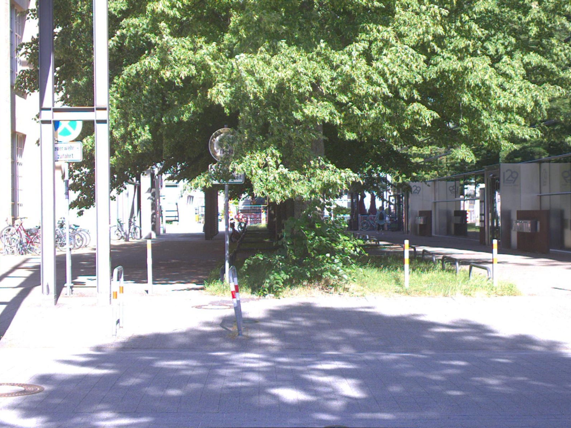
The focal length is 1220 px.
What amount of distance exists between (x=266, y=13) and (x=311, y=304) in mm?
4578

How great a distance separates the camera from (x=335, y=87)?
17789mm

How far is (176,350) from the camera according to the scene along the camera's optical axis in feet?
47.4

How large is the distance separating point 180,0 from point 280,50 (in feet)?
6.30

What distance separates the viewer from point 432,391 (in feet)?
35.7

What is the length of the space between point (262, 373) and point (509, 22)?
47.3 ft

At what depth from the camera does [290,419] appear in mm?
9453

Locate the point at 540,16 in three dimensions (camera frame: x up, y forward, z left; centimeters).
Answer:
(372, 2317, -484)

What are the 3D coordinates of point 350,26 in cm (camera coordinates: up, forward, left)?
(283, 1861, -100)

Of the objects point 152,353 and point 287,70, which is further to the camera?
point 287,70

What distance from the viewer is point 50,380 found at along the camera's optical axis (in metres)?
11.3

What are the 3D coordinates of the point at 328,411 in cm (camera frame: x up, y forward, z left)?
(-157, 982, -34)

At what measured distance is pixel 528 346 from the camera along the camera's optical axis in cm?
1487

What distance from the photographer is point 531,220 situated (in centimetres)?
3638

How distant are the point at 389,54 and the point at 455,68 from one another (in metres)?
1.99

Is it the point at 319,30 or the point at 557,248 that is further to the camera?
the point at 557,248

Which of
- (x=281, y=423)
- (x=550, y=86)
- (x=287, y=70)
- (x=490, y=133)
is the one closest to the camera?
(x=281, y=423)

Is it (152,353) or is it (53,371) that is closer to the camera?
(53,371)

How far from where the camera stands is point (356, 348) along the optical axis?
14.7 metres

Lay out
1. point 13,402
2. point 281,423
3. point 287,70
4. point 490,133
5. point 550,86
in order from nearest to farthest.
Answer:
point 281,423 → point 13,402 → point 287,70 → point 490,133 → point 550,86

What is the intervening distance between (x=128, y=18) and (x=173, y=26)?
2474 millimetres

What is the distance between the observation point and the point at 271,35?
59.5 ft

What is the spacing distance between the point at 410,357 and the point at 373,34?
266 inches
